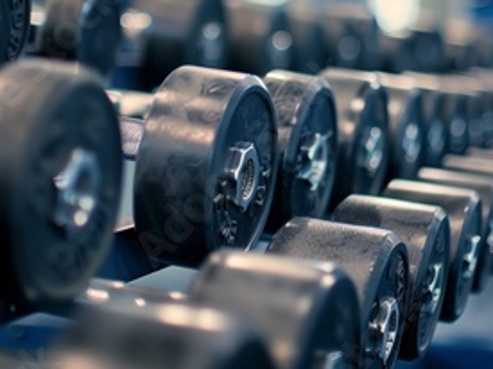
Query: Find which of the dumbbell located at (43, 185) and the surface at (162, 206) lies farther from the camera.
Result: surface at (162, 206)
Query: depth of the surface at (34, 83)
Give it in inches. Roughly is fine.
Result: 37
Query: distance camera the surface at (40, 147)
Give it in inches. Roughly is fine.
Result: 37
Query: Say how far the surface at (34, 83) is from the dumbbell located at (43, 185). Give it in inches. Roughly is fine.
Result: 3
